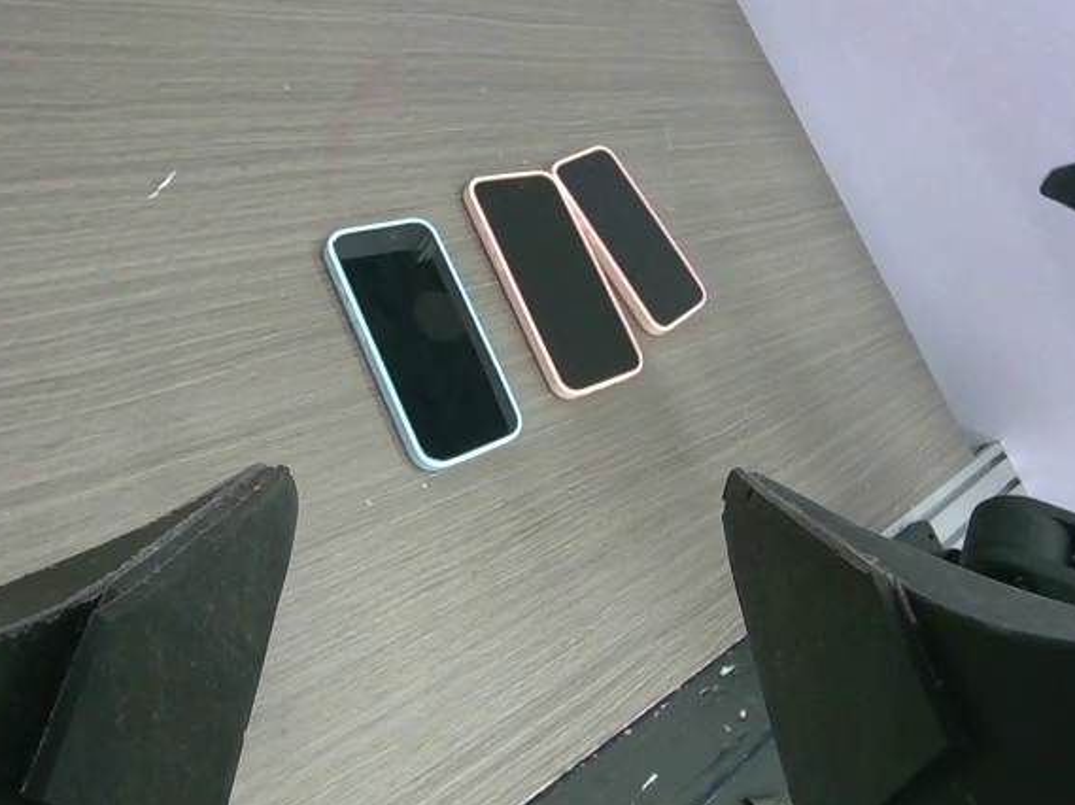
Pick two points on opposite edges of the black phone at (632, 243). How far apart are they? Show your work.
Actual size ≈ 15.0 cm
Edges: (576, 155), (682, 321)
Size in the image = √((682 - 576)² + (321 - 155)²) = 197 px
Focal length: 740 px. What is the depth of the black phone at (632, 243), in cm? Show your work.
Distance = focal length × actual size / size in the image = 740 × 15.0 / 197 = 56.3 cm
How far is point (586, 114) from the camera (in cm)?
60.9
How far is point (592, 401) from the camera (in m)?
0.502
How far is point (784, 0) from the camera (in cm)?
82.0
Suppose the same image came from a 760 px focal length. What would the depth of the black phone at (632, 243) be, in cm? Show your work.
Distance = focal length × actual size / size in the image = 760 × 15.0 / 197 = 57.9 cm
